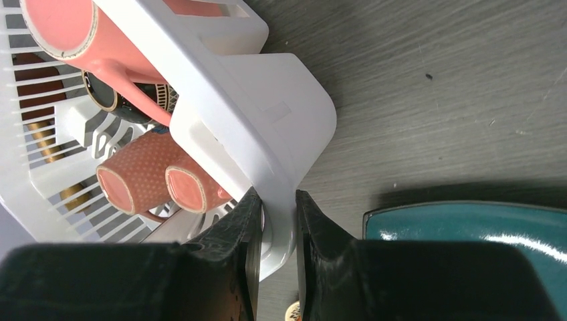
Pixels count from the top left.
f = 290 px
Depth reading at the surface at <62, 92>?

Maybe 0.357 metres.

Compute the depth of the surface at <355, 200> in camera coordinates.

That's 0.277 metres.

What is the distance between the camera and the surface at <408, 160>?

The camera is 0.235 metres from the surface at <408, 160>.

Is the surface at <453, 112> less than 0.09 metres from the camera? Write 1 for yes and 0 for no.

0

Find the depth of the surface at <178, 45>.

The camera is 0.112 metres from the surface at <178, 45>.

